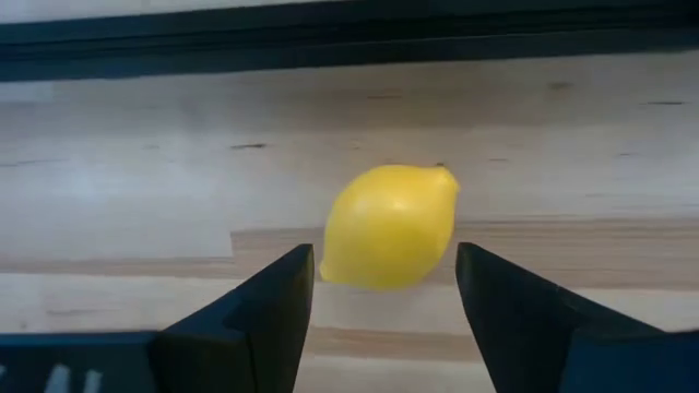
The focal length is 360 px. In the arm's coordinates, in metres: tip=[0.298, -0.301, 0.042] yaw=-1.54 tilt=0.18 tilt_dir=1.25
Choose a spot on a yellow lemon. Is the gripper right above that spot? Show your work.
Yellow lemon: pixel (390, 227)
Going straight down, the gripper lands at: (395, 226)
Error right in the image ≈ -0.002 m
Error up in the image ≈ 0.000 m
Image right, in the arm's axes = (cos(yaw), sin(yaw)) = (cos(-1.54), sin(-1.54)) = (0.031, -1.000)
Image up, in the arm's axes = (-sin(yaw), cos(yaw)) = (1.000, 0.031)
Move = error right * image right + error up * image up = -0.002 * (0.031, -1.000) + 0.000 * (1.000, 0.031) = (0.000, 0.002) m
Target = tip + move = (0.298, -0.301) + (0.000, 0.002) = (0.298, -0.299) m
Distance to move = sqrt(0.000^2 + 0.002^2) = 0.002 m
Lined up (within 0.02 m)? 0.002 < 0.02, so yes
